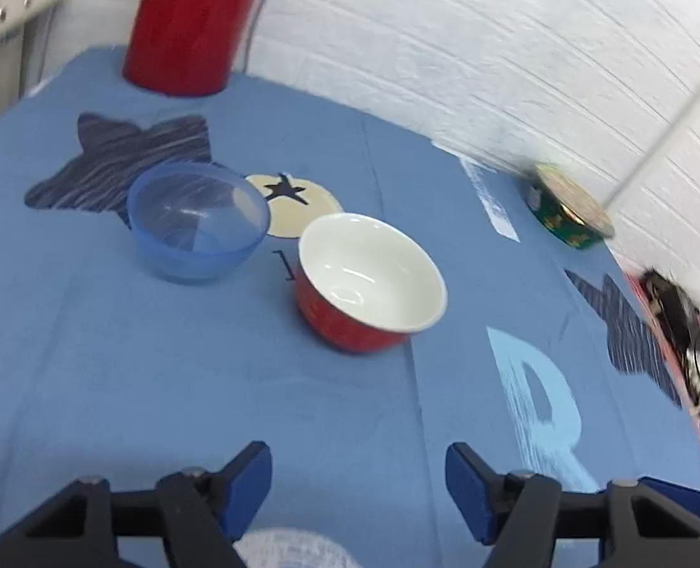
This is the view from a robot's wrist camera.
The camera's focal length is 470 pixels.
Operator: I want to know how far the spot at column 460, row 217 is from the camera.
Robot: 551 mm
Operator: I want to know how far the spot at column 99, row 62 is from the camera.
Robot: 493 mm
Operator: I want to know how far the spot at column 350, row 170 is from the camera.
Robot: 522 mm
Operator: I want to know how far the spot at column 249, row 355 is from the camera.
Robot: 300 mm
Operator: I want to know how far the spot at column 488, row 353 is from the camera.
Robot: 400 mm
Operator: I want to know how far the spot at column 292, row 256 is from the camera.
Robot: 382 mm
